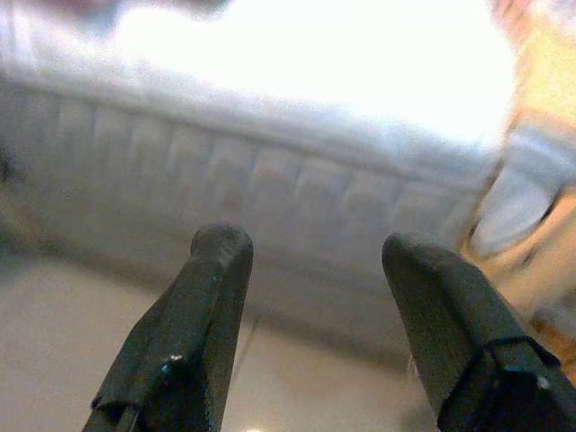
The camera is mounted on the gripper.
The spot at column 294, row 134 has a depth from the camera of 467 millimetres.
Depth comparison of the spot at column 311, row 34 and the spot at column 264, row 331: the farther is the spot at column 264, row 331.
Taking depth into account, the spot at column 466, row 395 and the spot at column 294, row 134 are 427 millimetres apart.
The range from the camera to the spot at column 555, row 79 is 403 millimetres.
The spot at column 559, row 58 is at a depth of 422 millimetres.
Relative to the camera, the spot at column 315, row 111 sits at a depth of 451 millimetres.
The range from the camera to the spot at column 466, row 395 is 64 millimetres.
The 3D distance between the spot at column 559, row 58 and the spot at column 264, row 331 comes to 696 millimetres.
